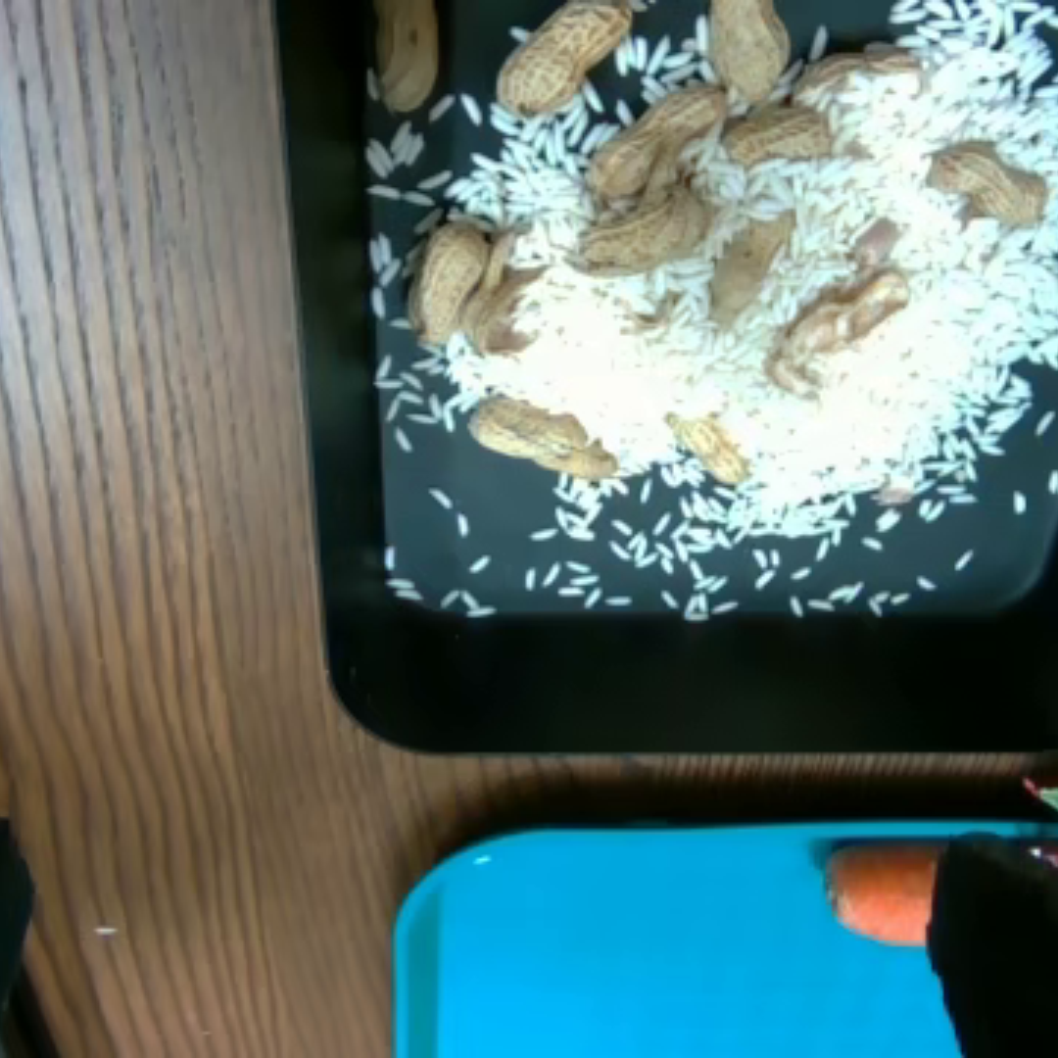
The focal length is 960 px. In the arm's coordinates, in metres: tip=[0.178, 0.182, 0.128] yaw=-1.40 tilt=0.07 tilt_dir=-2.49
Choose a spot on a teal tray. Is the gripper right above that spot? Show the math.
Teal tray: pixel (592, 941)
Going straight down, the gripper lands at: (461, 388)
Offset right in the picture ≈ 0.043 m
Offset up in the picture ≈ -0.193 m
Picture right, in the arm's axes = (cos(yaw), sin(yaw)) = (cos(-1.40), sin(-1.40)) = (0.170, -0.985)
Picture up, in the arm's axes = (-sin(yaw), cos(yaw)) = (0.985, 0.170)
Move = offset right × picture right + offset up × picture up = 0.043 × (0.170, -0.985) + (-0.193) × (0.985, 0.170) = (-0.183, -0.075) m
Goal = tip + move = (0.178, 0.182) + (-0.183, -0.075) = (-0.005, 0.107) m
Distance to move = √((-0.183)² + (-0.075)²) = 0.198 m
Lined up (within 0.02 m)? 0.198 ≥ 0.02, so no
